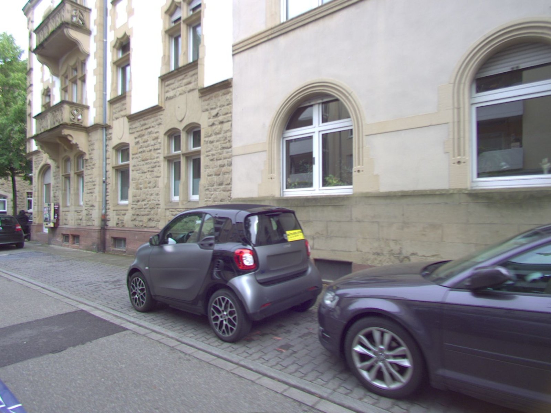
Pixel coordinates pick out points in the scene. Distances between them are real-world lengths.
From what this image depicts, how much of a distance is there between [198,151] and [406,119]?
5.58 metres

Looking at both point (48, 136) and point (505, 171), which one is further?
point (48, 136)

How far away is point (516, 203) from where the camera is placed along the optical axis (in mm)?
4836

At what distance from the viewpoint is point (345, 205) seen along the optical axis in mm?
6404

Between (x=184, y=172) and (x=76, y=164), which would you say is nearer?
(x=184, y=172)

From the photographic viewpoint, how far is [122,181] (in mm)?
12327

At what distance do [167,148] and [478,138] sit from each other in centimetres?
793

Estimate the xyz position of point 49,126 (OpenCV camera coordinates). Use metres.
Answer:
(-8.81, -3.04, 12.99)

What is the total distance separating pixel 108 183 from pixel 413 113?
415 inches

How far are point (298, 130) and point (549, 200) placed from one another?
172 inches

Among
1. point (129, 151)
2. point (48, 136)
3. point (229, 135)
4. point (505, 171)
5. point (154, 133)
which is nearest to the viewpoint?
point (505, 171)

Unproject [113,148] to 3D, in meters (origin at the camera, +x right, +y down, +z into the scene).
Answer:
(-5.89, -2.03, 12.17)

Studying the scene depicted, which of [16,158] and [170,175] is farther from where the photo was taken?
[16,158]

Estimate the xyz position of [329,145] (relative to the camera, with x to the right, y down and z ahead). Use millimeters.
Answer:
(1781, -1950, 11434)

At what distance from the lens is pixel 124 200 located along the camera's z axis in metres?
12.0

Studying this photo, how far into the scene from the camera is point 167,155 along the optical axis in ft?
32.8

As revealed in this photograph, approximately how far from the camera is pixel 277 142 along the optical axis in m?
7.54

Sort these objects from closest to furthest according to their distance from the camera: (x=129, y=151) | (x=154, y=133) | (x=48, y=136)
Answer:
(x=154, y=133) → (x=129, y=151) → (x=48, y=136)

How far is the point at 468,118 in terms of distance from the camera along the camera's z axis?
17.2 feet

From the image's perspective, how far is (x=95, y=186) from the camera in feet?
40.4

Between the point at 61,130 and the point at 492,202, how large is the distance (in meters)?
13.3

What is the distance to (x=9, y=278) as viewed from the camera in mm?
7414

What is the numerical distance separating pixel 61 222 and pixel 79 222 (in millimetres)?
1825
